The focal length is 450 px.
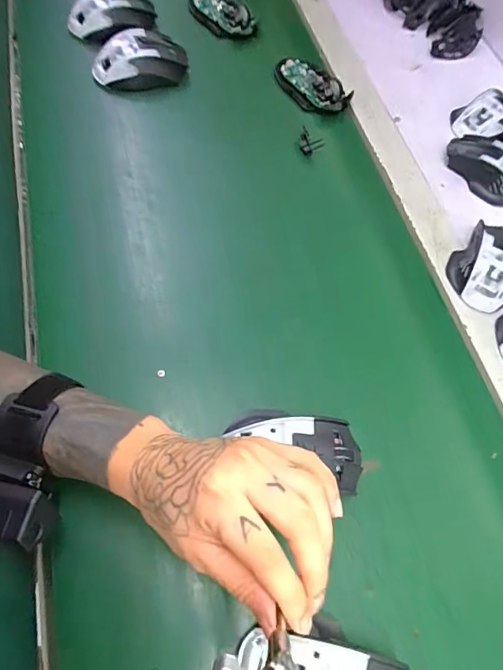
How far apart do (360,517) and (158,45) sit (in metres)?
0.57

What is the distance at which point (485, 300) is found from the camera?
0.47 meters

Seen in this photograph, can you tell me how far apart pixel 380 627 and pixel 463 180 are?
0.49 m

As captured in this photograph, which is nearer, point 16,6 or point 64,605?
point 64,605

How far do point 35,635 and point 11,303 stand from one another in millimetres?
279

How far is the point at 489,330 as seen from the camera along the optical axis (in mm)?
457

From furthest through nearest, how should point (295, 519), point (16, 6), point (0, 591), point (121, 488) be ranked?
1. point (16, 6)
2. point (0, 591)
3. point (121, 488)
4. point (295, 519)

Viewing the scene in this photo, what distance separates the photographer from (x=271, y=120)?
0.64m

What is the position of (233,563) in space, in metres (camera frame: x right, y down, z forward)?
(-0.009, 0.121, 0.236)

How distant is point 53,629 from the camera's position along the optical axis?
1.039 feet

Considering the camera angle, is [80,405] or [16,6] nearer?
[80,405]

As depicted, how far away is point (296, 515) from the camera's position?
228 mm

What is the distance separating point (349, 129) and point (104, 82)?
32.0cm

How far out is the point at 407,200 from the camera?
525mm

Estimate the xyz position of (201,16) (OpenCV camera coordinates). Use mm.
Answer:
(-69, -442, 619)

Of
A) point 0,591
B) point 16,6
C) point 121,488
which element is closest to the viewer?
point 121,488

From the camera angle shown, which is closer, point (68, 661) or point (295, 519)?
point (295, 519)

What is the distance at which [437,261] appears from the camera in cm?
48.6

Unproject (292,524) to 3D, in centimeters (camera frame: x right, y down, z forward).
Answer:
(2.1, 9.7, 22.8)

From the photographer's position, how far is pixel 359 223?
2.610 ft

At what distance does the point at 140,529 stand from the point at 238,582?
138 millimetres

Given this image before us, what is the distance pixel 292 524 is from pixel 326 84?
565 mm

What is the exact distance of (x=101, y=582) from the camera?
33.2 cm
